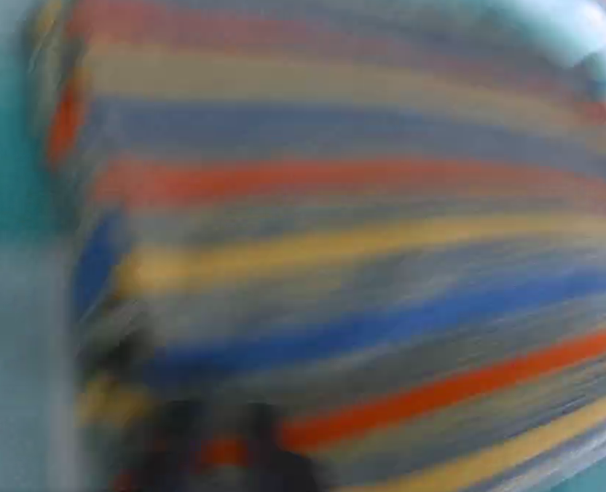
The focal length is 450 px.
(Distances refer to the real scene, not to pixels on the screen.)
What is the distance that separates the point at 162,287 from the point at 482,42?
0.262 m

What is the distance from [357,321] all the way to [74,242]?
9.0cm

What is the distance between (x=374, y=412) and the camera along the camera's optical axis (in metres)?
0.129

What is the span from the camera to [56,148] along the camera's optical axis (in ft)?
0.426

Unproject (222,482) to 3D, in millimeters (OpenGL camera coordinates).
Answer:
(-19, -61, -104)

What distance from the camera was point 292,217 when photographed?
0.148 meters

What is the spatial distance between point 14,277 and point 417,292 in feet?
0.424

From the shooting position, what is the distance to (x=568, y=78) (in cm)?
29.6

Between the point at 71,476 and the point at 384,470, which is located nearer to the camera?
the point at 71,476

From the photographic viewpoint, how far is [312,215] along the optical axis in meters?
0.152

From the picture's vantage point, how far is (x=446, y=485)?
0.127 meters

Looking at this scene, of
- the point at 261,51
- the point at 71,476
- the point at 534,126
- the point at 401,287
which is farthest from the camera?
the point at 534,126

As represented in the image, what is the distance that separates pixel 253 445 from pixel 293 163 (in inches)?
3.89

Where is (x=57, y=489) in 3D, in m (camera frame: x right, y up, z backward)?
(-0.059, -0.059, -0.086)

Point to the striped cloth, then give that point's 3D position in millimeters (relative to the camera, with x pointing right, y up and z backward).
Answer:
(371, 231), at (24, 5, -157)

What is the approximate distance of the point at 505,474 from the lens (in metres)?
0.134

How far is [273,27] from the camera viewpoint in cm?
19.6

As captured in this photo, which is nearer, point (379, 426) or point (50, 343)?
point (50, 343)
